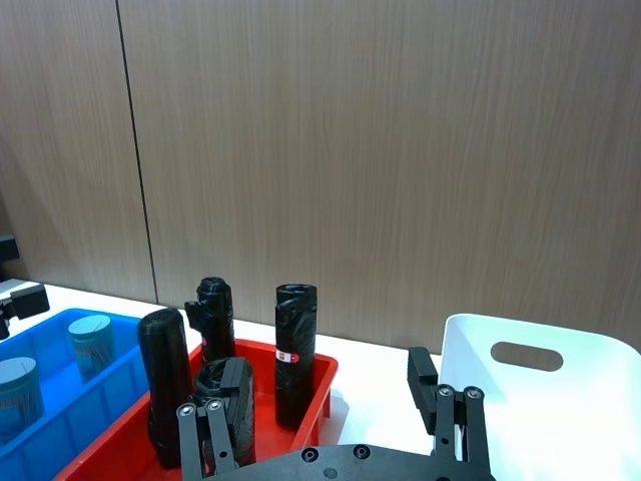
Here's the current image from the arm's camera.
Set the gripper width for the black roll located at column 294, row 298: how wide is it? ~4.0 centimetres.
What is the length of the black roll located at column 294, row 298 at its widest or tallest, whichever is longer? ~16.3 centimetres.
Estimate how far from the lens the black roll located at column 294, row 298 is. ~41.8 centimetres.
